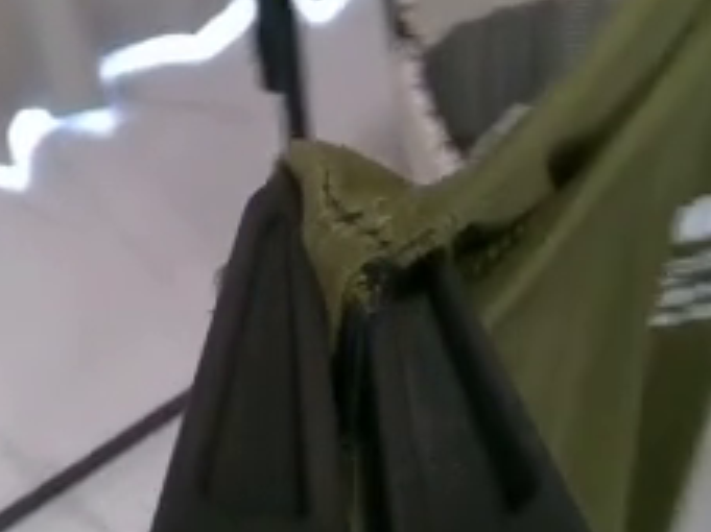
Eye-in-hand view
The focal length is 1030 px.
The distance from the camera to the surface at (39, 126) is 151 cm.
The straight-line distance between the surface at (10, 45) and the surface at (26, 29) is 3 cm.
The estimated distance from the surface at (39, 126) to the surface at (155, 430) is 59 cm.
